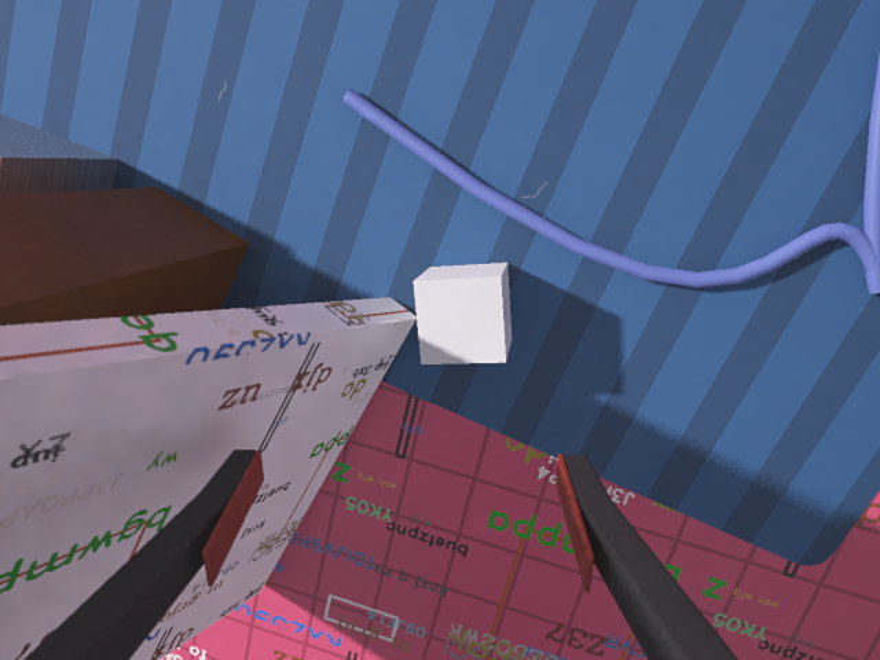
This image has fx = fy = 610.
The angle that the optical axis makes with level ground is 72°.
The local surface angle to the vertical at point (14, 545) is 18°.
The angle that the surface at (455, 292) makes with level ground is 0°.
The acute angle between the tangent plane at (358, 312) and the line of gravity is 0°.
